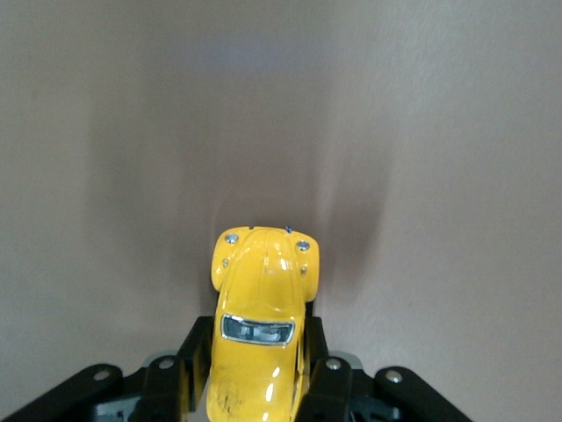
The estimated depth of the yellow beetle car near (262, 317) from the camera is 14 cm.
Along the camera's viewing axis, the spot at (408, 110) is 15 cm out.
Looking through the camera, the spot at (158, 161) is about 16 cm away.
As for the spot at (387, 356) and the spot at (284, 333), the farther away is the spot at (387, 356).
